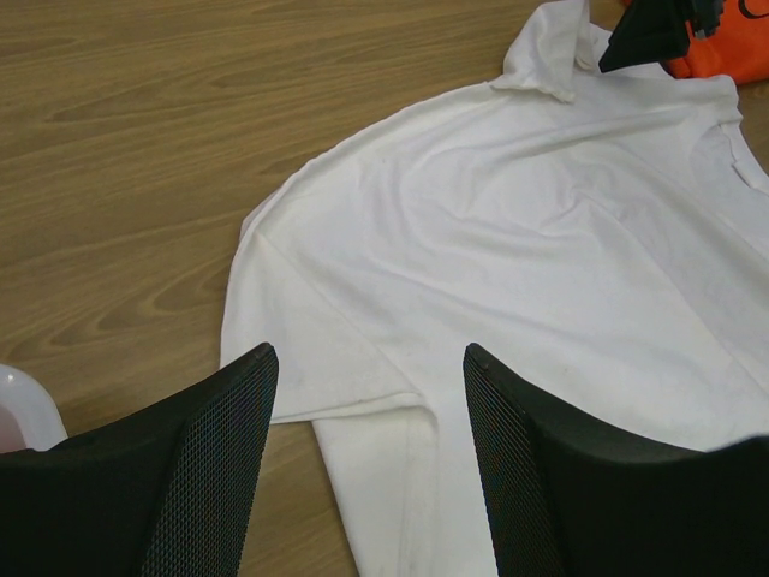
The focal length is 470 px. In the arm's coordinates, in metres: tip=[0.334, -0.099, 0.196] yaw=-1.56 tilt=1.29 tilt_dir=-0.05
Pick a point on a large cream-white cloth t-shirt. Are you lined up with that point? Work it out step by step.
Large cream-white cloth t-shirt: at (561, 215)
Going straight down, the gripper lands at: (320, 429)
Offset right in the picture ≈ 0.202 m
Offset up in the picture ≈ 0.190 m
Picture right, in the arm's axes = (cos(yaw), sin(yaw)) = (cos(-1.56), sin(-1.56)) = (0.011, -1.000)
Picture up, in the arm's axes = (-sin(yaw), cos(yaw)) = (1.000, 0.011)
Move = offset right · picture right + offset up · picture up = 0.202 · (0.011, -1.000) + 0.190 · (1.000, 0.011) = (0.192, -0.200) m
Goal = tip + move = (0.334, -0.099) + (0.192, -0.200) = (0.526, -0.299) m
Length of the move = √(0.192² + (-0.200)²) = 0.277 m
Lined up (within 0.02 m)? 0.277 ≥ 0.02, so no
